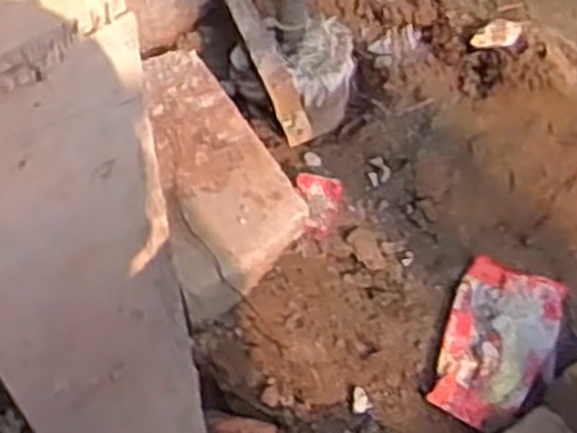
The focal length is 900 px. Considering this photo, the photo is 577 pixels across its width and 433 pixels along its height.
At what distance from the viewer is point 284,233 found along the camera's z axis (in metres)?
1.096

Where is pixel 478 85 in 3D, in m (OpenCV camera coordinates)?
(0.269, -0.185, 1.289)

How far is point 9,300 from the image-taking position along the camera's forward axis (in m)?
0.440

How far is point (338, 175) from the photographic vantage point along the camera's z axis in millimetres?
1257

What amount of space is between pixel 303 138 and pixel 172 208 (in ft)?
0.670

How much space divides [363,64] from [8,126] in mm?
972

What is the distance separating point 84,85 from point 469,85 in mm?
990

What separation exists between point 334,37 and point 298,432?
21.58 inches

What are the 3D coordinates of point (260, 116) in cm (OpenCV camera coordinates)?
(-4.1, -14.3, 128.9)

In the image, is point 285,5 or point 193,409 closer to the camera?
point 193,409

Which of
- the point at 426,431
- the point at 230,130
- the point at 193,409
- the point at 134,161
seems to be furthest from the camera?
the point at 230,130

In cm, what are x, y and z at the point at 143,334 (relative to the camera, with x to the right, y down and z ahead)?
(-9.0, 7.3, 54.9)

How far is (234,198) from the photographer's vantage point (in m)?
1.107

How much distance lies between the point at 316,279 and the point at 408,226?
0.152 m

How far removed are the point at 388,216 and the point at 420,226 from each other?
4.5 cm

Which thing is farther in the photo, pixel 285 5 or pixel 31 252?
pixel 285 5

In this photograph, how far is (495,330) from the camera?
1097 millimetres

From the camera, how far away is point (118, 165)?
42.1 centimetres

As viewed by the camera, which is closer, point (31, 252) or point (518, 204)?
point (31, 252)

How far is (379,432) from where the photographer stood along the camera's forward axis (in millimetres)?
1035

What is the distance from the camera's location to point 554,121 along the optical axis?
1.239 m

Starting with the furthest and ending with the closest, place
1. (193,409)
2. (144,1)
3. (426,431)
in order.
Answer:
1. (144,1)
2. (426,431)
3. (193,409)

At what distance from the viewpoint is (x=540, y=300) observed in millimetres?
1113
